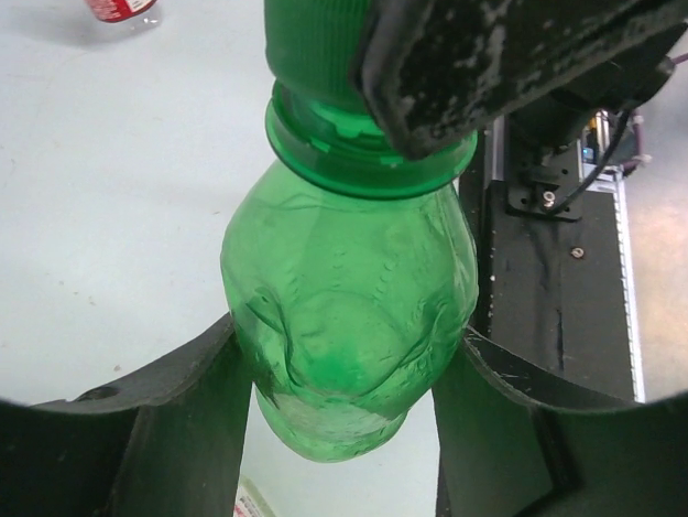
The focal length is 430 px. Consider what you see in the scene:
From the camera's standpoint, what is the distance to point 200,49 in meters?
0.439

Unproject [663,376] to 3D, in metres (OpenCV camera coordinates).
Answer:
(0.260, 0.096, 0.343)

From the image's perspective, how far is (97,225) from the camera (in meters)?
0.362

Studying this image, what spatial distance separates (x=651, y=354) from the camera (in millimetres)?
349

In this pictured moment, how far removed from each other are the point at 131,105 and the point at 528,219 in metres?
0.387

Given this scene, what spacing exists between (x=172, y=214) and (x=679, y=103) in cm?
53.1

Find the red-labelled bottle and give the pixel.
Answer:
(117, 3)

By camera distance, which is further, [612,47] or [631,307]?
[631,307]

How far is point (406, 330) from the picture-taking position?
8.9cm

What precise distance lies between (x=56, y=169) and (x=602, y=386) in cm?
49.5

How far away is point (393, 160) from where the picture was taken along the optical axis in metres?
0.069

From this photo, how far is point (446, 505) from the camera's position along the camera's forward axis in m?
0.305

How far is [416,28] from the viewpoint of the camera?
3.9 centimetres

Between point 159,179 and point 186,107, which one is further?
point 186,107

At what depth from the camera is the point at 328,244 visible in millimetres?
81

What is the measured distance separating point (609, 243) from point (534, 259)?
7.6 centimetres

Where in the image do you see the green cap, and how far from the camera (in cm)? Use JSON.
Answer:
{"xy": [318, 47], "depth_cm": 5.2}

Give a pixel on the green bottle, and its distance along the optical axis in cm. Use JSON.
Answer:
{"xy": [351, 323], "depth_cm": 8.6}

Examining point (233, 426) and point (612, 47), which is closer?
point (612, 47)

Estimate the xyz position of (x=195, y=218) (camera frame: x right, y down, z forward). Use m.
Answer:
(-0.128, -0.034, 0.371)
